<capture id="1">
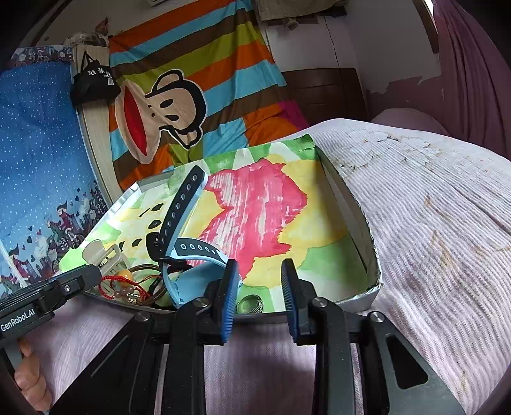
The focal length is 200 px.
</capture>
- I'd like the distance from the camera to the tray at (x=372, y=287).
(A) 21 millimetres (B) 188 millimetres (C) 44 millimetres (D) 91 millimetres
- D
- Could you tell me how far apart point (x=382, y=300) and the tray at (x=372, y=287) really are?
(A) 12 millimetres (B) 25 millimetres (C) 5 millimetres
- B
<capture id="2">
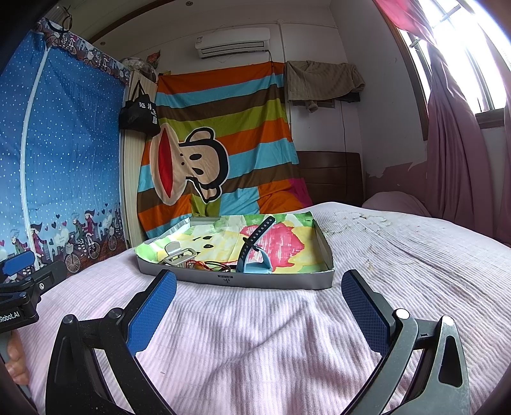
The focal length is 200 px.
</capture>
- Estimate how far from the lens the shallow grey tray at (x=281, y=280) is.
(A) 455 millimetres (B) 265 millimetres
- B
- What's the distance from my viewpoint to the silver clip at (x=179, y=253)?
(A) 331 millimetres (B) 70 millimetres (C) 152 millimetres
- A
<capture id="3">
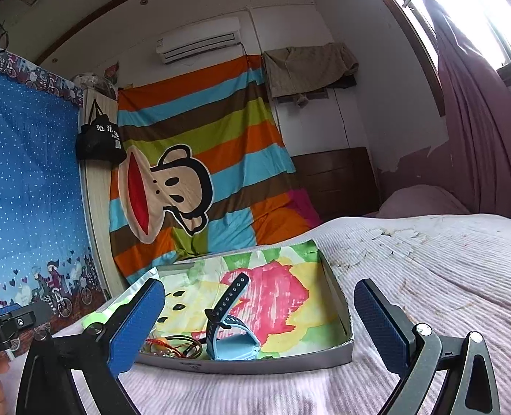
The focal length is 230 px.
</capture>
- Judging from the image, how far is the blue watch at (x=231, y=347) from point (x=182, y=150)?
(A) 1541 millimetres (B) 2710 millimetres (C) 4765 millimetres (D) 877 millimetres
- A
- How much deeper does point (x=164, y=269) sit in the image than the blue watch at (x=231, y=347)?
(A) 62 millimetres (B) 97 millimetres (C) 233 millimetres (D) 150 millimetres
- C
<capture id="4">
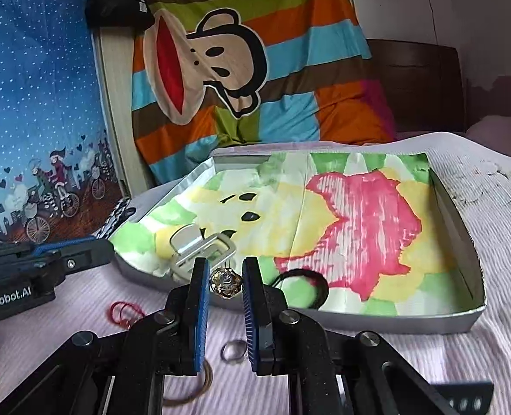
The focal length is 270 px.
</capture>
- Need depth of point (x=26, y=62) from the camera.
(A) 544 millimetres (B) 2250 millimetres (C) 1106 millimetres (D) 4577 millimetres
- A
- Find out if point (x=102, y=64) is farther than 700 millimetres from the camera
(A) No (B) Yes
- B
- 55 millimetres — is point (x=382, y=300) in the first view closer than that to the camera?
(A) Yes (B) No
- B
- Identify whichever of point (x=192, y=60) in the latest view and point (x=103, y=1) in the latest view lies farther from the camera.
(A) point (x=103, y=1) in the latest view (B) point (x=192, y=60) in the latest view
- B
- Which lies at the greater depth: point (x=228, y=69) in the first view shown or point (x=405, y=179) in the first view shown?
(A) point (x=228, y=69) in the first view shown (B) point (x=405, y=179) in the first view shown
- A
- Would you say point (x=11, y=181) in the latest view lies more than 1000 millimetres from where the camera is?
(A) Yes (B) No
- B
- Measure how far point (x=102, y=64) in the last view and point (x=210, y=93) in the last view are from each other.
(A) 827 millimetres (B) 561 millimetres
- B
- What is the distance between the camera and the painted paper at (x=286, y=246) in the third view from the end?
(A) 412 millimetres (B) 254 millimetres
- A
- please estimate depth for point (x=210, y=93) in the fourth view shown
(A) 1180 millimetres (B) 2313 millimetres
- A
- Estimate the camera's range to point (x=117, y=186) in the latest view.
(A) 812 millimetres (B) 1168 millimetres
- B
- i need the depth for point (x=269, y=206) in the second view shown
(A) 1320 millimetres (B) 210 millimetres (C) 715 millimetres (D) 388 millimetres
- A
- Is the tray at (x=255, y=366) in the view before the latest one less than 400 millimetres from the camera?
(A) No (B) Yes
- B
